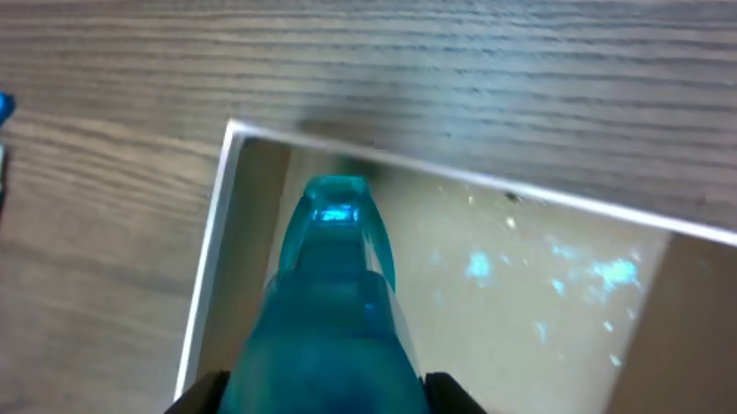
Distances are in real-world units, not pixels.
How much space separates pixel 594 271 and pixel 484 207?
0.061m

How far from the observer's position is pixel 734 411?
173 mm

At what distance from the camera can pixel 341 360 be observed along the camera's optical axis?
0.067 meters

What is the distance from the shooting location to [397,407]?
67 mm

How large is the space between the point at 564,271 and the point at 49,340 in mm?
274

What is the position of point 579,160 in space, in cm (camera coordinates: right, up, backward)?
(9.7, 2.1, -23.4)

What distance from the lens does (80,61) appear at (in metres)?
0.229

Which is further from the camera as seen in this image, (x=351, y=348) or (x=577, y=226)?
(x=577, y=226)

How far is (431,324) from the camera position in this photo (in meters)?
0.243

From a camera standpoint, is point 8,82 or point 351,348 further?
point 8,82

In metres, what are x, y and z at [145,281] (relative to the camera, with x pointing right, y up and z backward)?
(-0.118, -0.040, -0.243)

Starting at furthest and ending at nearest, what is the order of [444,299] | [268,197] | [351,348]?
[444,299]
[268,197]
[351,348]

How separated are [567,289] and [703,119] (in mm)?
97

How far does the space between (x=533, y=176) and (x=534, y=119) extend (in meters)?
0.027

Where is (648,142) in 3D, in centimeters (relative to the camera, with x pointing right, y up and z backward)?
(12.7, 2.9, -23.3)

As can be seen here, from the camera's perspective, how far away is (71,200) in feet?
0.780

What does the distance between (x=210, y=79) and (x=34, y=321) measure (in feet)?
0.547

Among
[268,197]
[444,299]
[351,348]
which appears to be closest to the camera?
[351,348]

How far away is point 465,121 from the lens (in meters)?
0.232

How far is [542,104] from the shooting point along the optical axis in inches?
9.09

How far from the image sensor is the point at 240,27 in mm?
227
